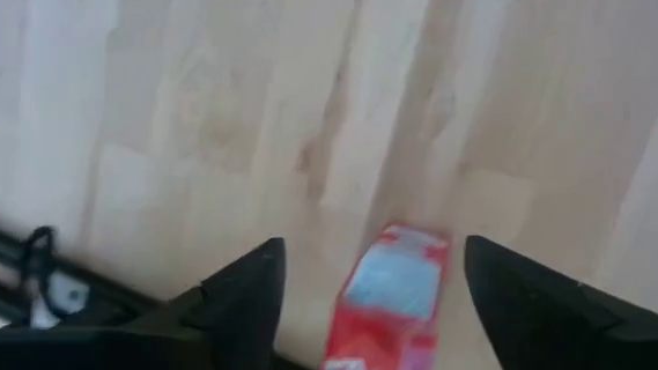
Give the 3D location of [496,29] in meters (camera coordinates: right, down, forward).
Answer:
(0.099, -0.092, 0.216)

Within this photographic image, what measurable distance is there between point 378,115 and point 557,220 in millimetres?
128

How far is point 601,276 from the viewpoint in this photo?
220 mm

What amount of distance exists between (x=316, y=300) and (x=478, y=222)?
0.130 metres

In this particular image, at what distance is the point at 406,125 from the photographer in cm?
24.1

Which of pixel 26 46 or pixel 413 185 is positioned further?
pixel 26 46

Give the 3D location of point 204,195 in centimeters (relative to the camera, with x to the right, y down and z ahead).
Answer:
(-9.9, 0.9, 29.8)

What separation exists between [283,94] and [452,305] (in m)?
0.186

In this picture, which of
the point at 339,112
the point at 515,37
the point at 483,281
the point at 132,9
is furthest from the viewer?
the point at 132,9

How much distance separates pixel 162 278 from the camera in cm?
32.4

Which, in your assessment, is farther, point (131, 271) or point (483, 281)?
point (131, 271)

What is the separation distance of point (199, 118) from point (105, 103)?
0.092m

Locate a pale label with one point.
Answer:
(387, 302)

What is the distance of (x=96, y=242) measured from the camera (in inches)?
13.42

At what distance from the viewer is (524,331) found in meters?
0.077

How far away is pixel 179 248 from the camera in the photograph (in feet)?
1.028

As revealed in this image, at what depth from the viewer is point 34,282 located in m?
0.348

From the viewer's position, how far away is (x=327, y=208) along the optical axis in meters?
0.267
